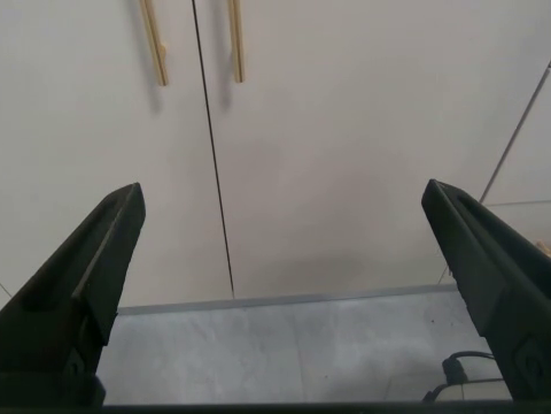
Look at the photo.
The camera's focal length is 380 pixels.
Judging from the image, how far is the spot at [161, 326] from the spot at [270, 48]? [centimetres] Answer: 61.8
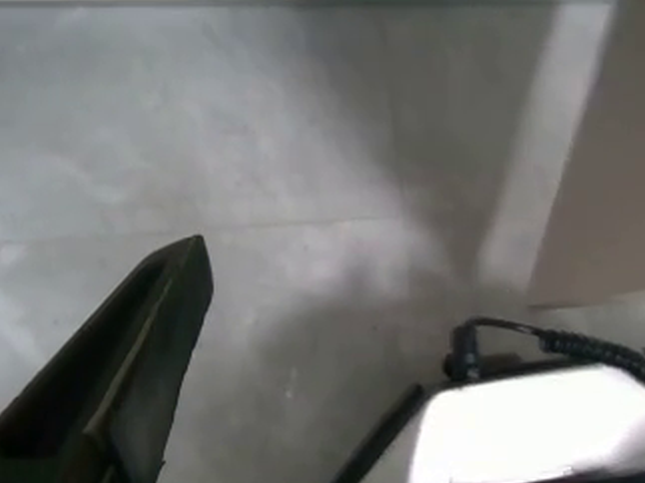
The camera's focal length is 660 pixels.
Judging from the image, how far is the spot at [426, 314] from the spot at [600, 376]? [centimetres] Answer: 27.6
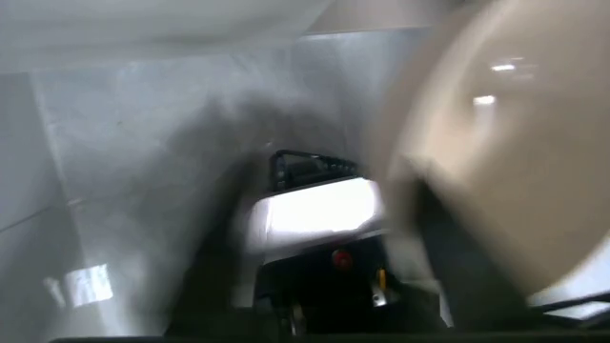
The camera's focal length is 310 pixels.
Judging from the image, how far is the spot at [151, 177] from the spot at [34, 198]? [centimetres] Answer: 17.9
